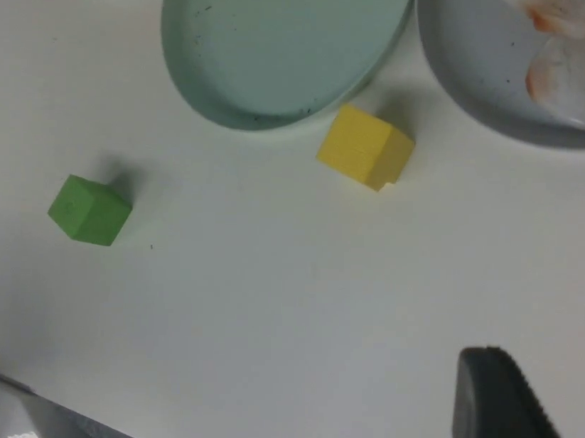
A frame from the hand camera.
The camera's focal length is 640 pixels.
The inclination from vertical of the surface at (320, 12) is 90 deg.
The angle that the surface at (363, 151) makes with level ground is 1 deg.
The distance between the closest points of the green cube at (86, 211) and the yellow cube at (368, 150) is 0.169 metres.
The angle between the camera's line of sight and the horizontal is 59 deg.
